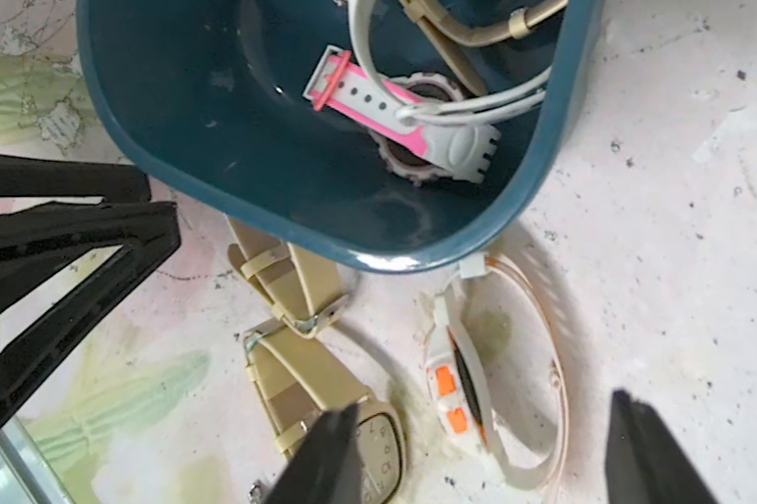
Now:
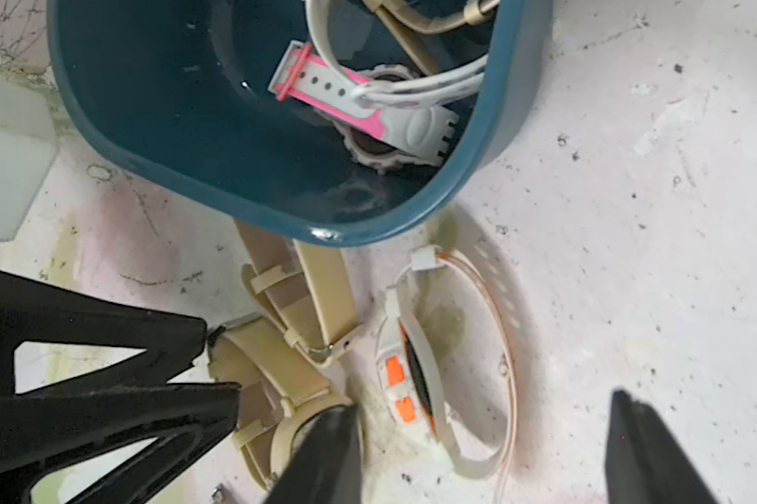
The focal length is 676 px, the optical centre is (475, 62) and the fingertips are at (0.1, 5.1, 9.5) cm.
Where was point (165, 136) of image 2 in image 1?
[194, 142]
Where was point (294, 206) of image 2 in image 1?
[334, 223]
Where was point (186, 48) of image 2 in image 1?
[216, 50]
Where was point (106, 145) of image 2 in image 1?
[132, 147]
